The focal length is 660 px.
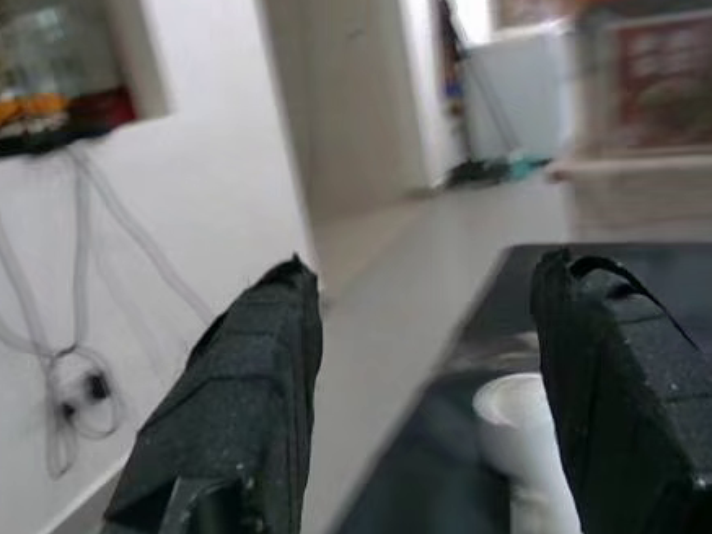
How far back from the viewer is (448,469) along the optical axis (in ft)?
1.27

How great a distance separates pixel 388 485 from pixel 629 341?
1.103 feet

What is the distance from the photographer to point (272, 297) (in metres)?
0.09

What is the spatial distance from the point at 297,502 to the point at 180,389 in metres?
0.02

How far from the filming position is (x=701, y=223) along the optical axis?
0.91 metres

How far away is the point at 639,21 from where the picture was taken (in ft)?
2.88

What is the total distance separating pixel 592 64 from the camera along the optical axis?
0.93 meters

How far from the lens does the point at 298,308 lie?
86 mm

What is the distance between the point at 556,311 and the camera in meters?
0.09

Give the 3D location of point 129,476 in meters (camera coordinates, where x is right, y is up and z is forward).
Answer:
(-0.021, -0.019, 0.063)

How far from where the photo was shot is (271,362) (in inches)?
2.86

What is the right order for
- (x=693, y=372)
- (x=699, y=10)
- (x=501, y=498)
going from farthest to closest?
(x=699, y=10) > (x=501, y=498) > (x=693, y=372)

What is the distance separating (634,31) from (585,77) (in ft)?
0.29

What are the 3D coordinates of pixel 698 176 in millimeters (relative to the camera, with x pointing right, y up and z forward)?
(470, 124, 890)

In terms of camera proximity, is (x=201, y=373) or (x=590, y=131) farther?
(x=590, y=131)

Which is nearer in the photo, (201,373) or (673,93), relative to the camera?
(201,373)

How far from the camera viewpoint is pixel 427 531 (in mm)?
347

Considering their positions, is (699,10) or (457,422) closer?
(457,422)

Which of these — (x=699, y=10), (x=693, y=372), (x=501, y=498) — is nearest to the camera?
(x=693, y=372)

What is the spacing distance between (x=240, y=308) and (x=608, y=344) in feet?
0.14

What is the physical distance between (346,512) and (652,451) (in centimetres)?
33.3

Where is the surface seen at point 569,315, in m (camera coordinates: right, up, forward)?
(0.028, -0.006, 0.085)
